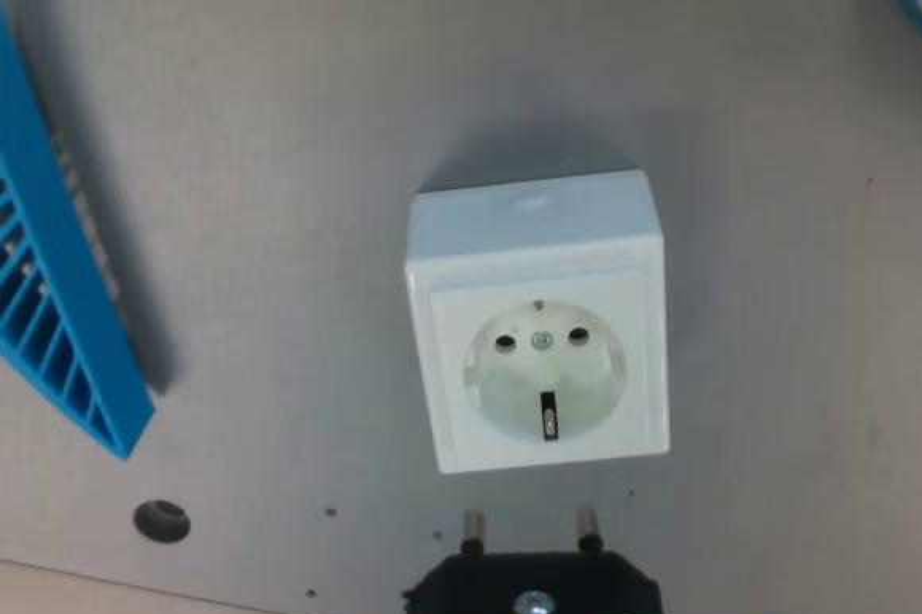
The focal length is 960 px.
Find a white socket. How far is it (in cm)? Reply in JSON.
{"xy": [534, 279], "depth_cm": 22.1}
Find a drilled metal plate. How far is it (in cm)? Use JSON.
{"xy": [256, 142], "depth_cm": 25.4}
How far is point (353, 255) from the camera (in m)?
0.27
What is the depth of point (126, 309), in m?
0.28
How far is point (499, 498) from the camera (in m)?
0.31
